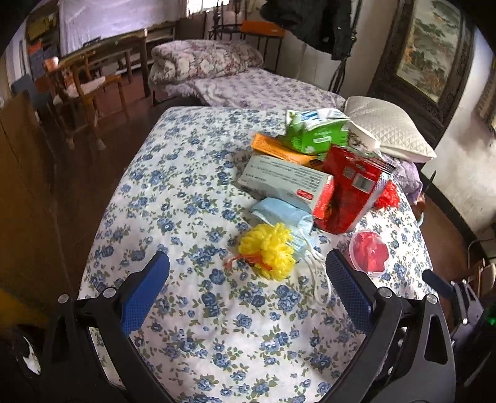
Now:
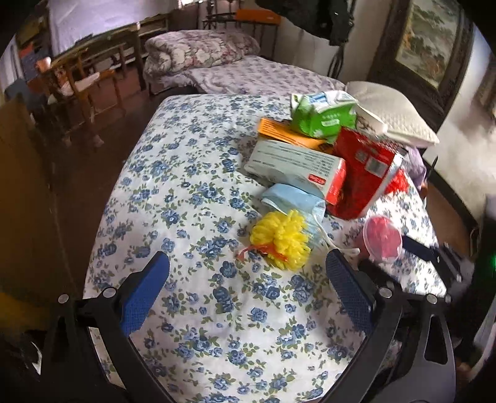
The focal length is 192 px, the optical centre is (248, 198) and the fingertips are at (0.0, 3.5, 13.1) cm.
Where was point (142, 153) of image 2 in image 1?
[142, 162]
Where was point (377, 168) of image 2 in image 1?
[364, 184]
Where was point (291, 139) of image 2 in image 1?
[284, 155]
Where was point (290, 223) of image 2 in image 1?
[275, 235]
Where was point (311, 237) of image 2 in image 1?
[297, 249]
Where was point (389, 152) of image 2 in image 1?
[376, 169]
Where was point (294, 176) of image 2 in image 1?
[284, 190]
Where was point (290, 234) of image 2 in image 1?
[275, 245]
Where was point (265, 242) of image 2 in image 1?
[252, 252]
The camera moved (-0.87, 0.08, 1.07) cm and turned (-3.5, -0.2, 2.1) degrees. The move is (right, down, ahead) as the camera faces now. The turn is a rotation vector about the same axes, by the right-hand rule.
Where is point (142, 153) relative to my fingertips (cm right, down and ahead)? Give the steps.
In image 1: (142, 162)
Lens distortion: too large to triangulate
Depth ≈ 24.2 cm
Right of the camera ≈ -15.3 cm
Down from the camera ≈ -6.5 cm
Offset = (right, down, depth) - fingertips = (-15.3, -6.5, 24.2) - (0.0, 3.5, 13.1) = (-15.3, -10.0, 11.1) cm
Would closing now pinch that exact spot? no
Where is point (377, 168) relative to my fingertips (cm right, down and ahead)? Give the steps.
In image 1: (364, 184)
Lens distortion: too large to triangulate
Depth ≈ 14.5 cm
Right of the camera ≈ 11.9 cm
Down from the camera ≈ -2.8 cm
Offset = (right, down, depth) - fingertips = (11.9, -2.8, 14.5) - (0.0, 3.5, 13.1) = (11.9, -6.3, 1.4) cm
Would closing now pinch that exact spot? no
